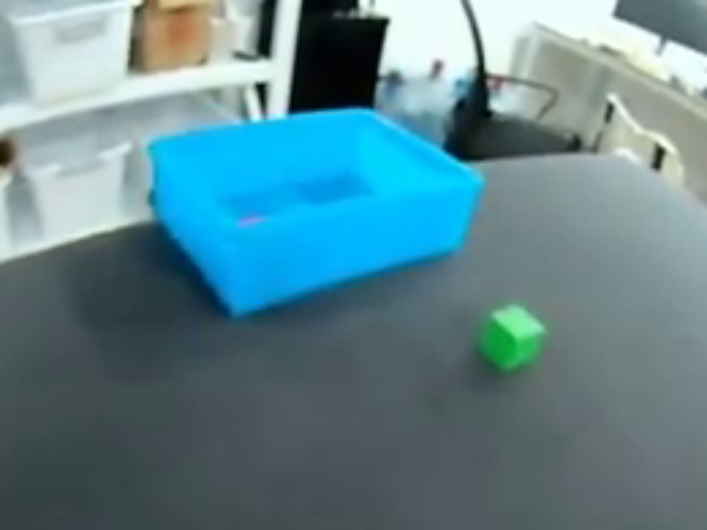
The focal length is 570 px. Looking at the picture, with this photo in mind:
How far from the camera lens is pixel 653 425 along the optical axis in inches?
14.23

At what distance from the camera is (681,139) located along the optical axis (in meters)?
2.585

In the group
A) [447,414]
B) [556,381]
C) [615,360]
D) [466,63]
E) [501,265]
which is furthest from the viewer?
[466,63]

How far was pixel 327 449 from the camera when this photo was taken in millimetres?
306

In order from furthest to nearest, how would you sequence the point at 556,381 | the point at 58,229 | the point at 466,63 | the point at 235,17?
the point at 466,63 > the point at 235,17 > the point at 58,229 > the point at 556,381

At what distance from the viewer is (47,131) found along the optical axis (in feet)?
4.817

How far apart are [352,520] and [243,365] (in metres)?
0.126

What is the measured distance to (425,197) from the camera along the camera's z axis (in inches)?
17.33

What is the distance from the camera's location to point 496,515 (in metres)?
0.283

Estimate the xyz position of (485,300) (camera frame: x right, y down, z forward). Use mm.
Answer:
(105, 27, 452)

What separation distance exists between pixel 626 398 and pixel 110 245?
422 mm

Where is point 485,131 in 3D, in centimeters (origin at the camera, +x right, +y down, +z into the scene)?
(37.5, -40.2, 162.8)

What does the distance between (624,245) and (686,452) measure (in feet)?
0.985

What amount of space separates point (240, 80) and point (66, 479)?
4.656 ft

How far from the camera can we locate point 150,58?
135.3cm

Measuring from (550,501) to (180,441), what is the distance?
0.702 feet

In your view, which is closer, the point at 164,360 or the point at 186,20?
the point at 164,360

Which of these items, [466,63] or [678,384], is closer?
[678,384]

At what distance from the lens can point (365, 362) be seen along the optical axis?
0.369 metres

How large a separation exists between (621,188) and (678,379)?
406 millimetres

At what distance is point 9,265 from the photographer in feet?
1.353

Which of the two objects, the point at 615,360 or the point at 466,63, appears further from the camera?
the point at 466,63

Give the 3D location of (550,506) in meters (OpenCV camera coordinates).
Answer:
(0.113, 0.134, 0.291)
